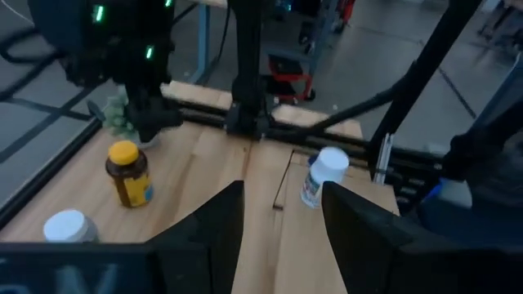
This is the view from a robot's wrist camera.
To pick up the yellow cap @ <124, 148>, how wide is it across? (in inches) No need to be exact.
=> Looks like 2 in.
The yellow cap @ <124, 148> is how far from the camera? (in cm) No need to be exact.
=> 47 cm from the camera.
